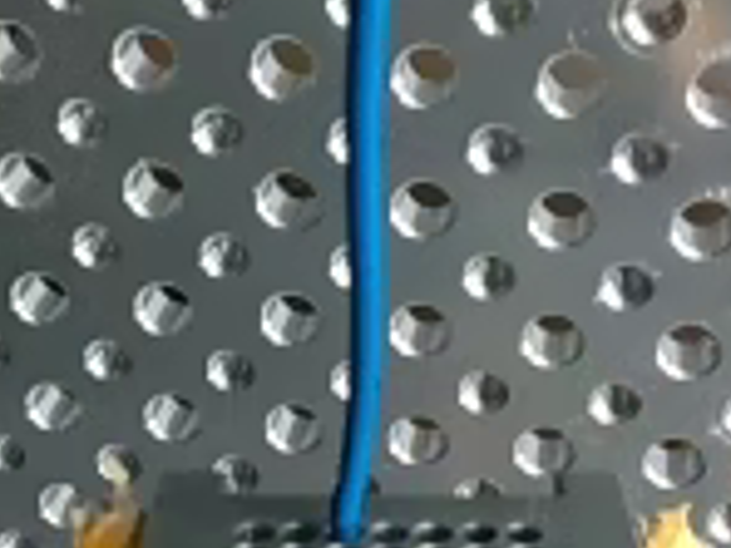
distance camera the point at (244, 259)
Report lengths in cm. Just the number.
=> 22.6
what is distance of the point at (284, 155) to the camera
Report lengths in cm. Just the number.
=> 21.4
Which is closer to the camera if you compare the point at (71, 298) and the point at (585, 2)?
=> point at (585, 2)
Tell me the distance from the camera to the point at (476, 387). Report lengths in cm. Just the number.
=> 23.1
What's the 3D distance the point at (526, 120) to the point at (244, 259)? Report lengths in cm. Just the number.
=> 4.9
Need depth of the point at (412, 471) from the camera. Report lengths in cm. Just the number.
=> 23.6
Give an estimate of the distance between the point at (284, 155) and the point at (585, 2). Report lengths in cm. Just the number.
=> 4.8
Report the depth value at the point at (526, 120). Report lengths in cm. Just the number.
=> 20.6
